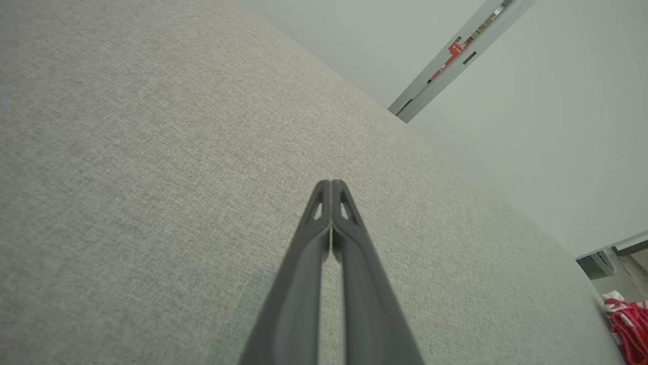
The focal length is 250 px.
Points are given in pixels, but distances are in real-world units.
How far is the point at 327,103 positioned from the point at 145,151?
196 millimetres

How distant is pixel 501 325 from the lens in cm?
22.6

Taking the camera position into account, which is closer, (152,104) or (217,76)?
(152,104)

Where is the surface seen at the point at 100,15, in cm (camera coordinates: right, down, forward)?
(-18.7, -13.0, 19.2)

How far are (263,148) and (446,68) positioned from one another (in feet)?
1.950

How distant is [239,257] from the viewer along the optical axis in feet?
0.469

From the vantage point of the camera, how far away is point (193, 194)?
0.485 ft

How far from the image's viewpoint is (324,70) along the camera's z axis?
35.8 centimetres

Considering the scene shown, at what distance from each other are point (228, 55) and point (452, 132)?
2.178 ft

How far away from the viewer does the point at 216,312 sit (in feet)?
0.406

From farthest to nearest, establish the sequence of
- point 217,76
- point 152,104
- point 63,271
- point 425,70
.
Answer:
point 425,70, point 217,76, point 152,104, point 63,271

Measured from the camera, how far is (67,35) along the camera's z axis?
164 millimetres

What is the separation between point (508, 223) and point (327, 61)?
0.537 metres

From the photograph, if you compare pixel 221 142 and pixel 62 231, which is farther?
pixel 221 142

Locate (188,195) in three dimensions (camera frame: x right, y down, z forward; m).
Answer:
(-0.082, 0.014, 0.146)

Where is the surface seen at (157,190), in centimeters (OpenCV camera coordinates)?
(-9.6, 1.0, 13.9)

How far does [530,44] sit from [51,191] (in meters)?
0.790

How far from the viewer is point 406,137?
0.370m

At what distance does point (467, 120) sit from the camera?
2.249 feet

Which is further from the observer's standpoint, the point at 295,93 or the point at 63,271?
the point at 295,93

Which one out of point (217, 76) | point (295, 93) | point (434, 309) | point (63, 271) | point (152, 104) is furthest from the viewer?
point (295, 93)

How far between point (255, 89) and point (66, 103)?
135 millimetres

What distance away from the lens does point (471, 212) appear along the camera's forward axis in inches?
12.80
